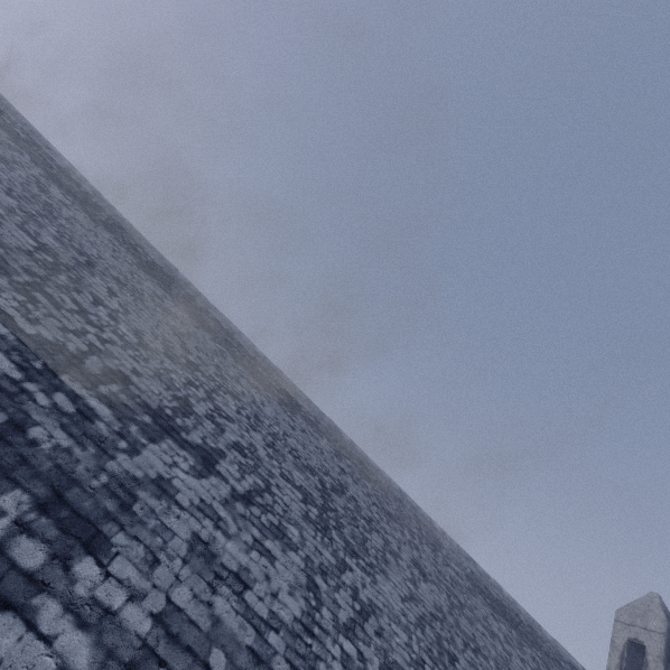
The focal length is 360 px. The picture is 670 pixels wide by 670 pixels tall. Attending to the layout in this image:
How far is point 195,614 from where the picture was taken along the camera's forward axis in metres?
3.99

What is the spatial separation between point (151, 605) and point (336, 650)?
2774mm

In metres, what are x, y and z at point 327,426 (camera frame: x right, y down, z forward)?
(-0.22, 2.74, 10.75)

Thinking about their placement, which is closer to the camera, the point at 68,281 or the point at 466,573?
the point at 68,281

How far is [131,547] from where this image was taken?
158 inches

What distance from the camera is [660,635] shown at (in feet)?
39.4

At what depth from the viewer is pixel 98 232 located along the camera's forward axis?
9.51 metres

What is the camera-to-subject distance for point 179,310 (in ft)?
31.5

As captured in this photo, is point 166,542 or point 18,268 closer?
point 166,542

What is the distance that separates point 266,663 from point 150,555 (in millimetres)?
1826

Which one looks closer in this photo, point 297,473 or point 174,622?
point 174,622

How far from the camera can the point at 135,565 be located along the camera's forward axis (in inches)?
154

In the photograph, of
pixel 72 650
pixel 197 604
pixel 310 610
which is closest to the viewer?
pixel 72 650

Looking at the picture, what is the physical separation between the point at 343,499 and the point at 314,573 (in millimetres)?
2603

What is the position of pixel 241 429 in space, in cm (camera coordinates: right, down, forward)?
(-192, 195, 739)

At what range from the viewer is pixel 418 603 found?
7.30 m

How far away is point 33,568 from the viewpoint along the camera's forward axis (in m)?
3.26

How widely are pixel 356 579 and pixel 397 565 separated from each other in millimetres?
1816

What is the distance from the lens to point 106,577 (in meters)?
3.63

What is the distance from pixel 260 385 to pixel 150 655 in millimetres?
6515

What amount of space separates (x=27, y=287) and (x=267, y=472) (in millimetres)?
5193

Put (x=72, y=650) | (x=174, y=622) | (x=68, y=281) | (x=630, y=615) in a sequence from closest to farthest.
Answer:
(x=72, y=650) → (x=174, y=622) → (x=68, y=281) → (x=630, y=615)

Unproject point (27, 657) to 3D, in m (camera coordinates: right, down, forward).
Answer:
(-2.42, 2.53, 2.85)
